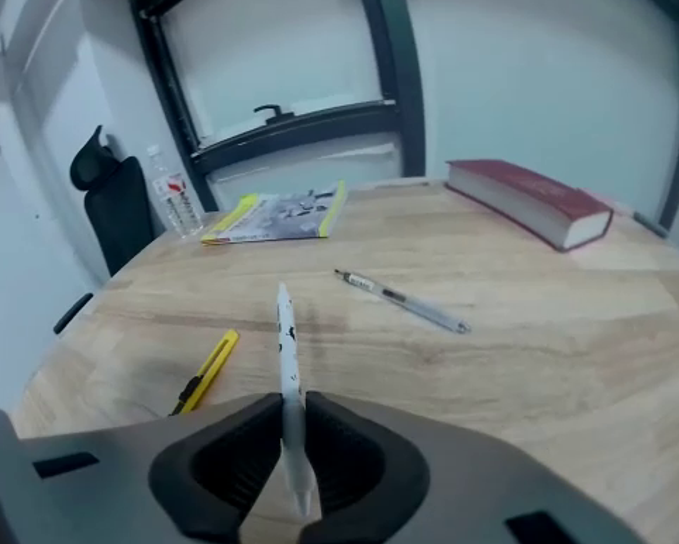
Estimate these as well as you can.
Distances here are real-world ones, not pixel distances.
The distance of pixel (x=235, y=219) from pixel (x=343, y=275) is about 0.311m.
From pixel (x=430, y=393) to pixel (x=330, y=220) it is 0.270m.
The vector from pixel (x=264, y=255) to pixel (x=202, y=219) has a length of 0.398m.
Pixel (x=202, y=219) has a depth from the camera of 0.536m.
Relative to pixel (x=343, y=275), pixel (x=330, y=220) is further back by 0.096m.
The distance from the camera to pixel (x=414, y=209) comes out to 0.360m.
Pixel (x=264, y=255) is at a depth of 0.300m.
